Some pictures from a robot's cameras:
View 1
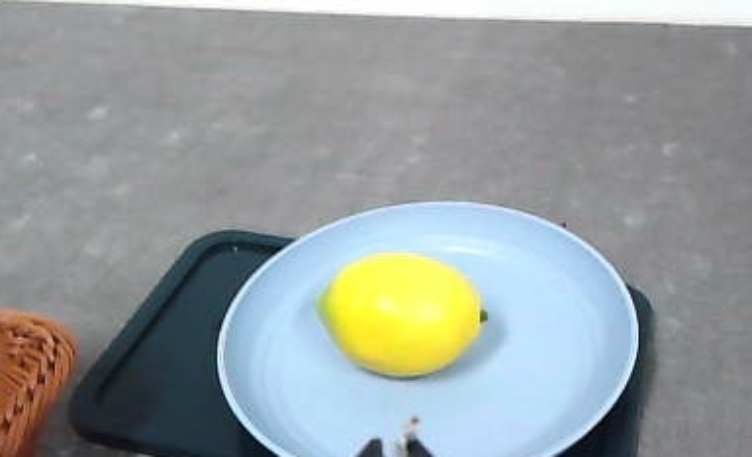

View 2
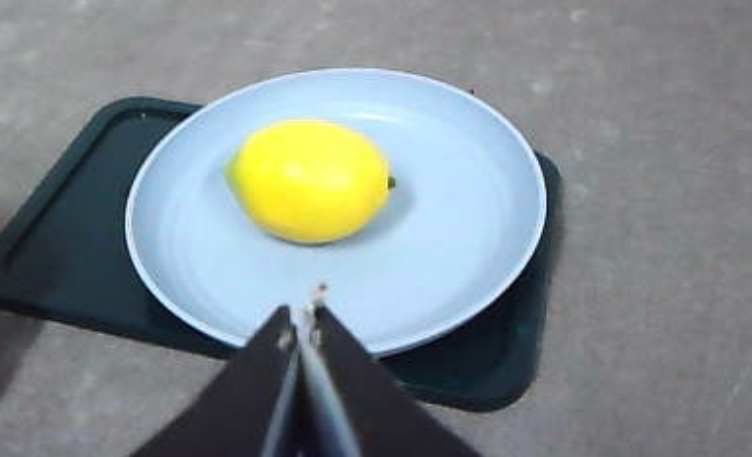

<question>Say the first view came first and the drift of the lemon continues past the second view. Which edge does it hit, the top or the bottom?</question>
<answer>the top</answer>
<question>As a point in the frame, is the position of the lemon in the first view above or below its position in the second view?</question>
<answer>below</answer>
